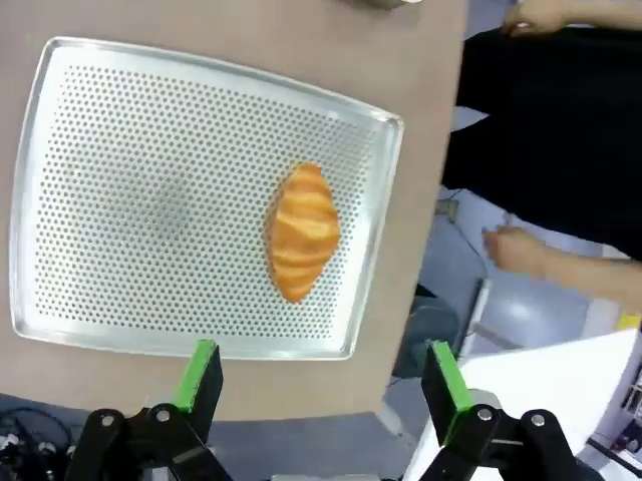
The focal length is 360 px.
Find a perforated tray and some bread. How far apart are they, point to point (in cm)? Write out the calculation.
Perforated tray: pixel (121, 200), depth ≈ 31.3 cm
Bread: pixel (302, 233), depth ≈ 34.4 cm
Gap across the image ≈ 17.8 cm
Depth gap = 34.4 − 31.3 = 3.1 cm
Total distance = √(gap across the image² + depth gap²) = √(17.8² + 3.1²) = 18.1 cm
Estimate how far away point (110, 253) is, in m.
0.318
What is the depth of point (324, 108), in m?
0.374
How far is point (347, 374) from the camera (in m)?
0.466
